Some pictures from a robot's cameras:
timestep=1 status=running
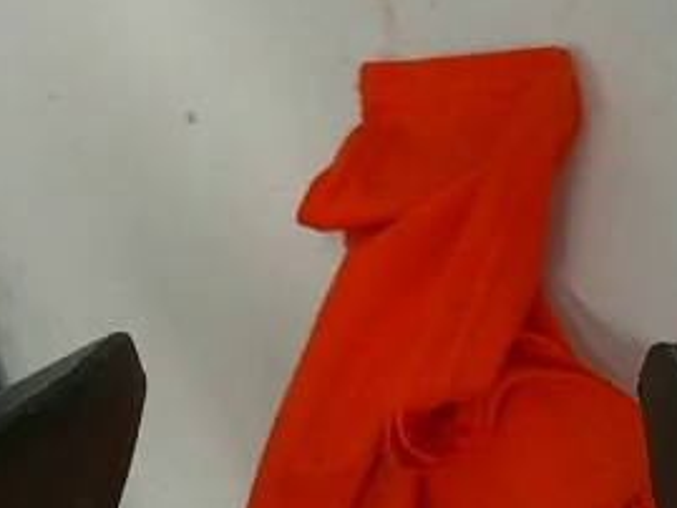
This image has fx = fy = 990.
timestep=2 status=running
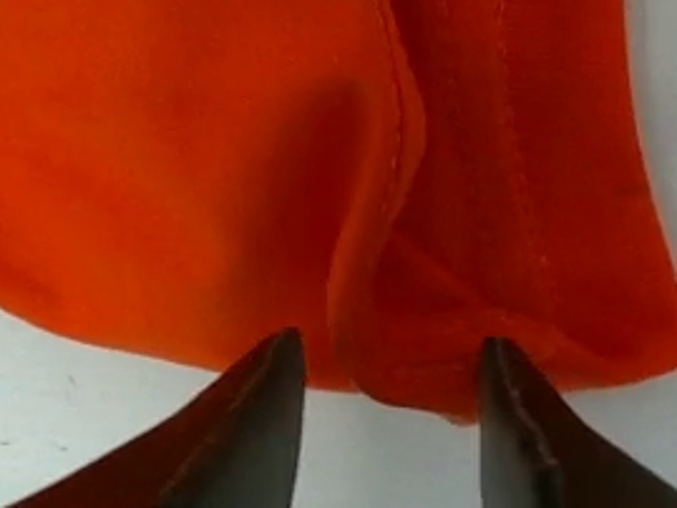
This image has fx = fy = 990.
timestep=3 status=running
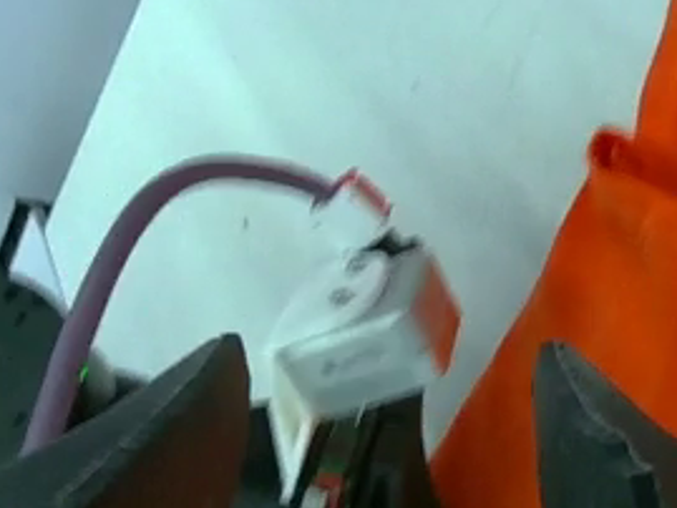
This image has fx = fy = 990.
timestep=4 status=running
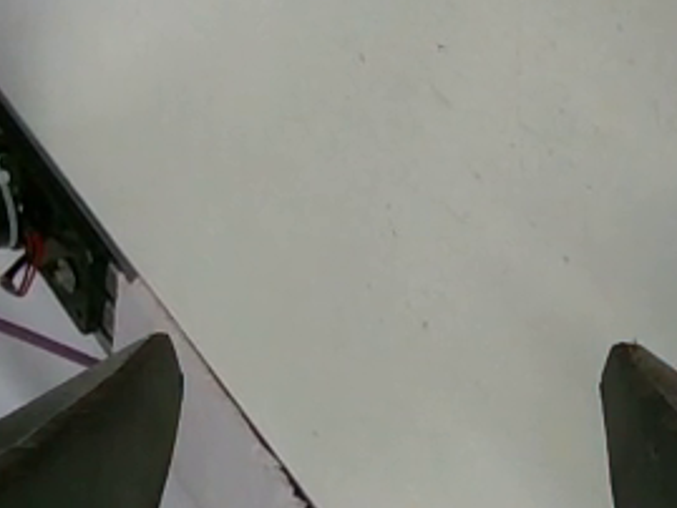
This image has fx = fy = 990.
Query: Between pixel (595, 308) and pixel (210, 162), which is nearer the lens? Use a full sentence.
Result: In the depth comparison of pixel (210, 162) and pixel (595, 308), the closer one is pixel (595, 308).
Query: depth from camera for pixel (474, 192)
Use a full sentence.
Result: The z-distance from the camera to pixel (474, 192) is 28.9 cm.
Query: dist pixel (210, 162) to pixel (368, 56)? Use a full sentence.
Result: A string stretched from pixel (210, 162) to pixel (368, 56) would measure 12.2 cm.
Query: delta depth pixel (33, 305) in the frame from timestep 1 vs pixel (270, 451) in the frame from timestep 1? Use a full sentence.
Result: From the viewpoint, pixel (33, 305) in the frame from timestep 1 is farther than pixel (270, 451) in the frame from timestep 1 by approximately 17.9 cm.
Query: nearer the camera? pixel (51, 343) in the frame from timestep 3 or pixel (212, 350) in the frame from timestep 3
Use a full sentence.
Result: Of pixel (51, 343) in the frame from timestep 3 and pixel (212, 350) in the frame from timestep 3, the camera is closer to pixel (212, 350) in the frame from timestep 3.
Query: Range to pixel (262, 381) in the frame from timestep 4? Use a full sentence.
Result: Along the camera's viewing axis, pixel (262, 381) in the frame from timestep 4 is 43.0 cm out.
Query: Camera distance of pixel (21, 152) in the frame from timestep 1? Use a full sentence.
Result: Pixel (21, 152) in the frame from timestep 1 has a depth from the camera of 60.8 cm.
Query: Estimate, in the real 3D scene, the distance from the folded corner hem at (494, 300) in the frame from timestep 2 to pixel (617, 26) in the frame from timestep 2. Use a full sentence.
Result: As the crow flies, the folded corner hem at (494, 300) in the frame from timestep 2 to pixel (617, 26) in the frame from timestep 2 is 4.7 cm.
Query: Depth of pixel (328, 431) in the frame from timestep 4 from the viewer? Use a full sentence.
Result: From where the picture was taken, pixel (328, 431) in the frame from timestep 4 is about 39.8 cm away.
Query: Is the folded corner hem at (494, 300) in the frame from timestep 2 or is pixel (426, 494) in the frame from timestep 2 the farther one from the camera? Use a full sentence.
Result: Between pixel (426, 494) in the frame from timestep 2 and the folded corner hem at (494, 300) in the frame from timestep 2, the one that lies farther from the camera is pixel (426, 494) in the frame from timestep 2.
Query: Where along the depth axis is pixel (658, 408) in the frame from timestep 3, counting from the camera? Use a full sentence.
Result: Along the camera's viewing axis, pixel (658, 408) in the frame from timestep 3 is 31.3 cm out.
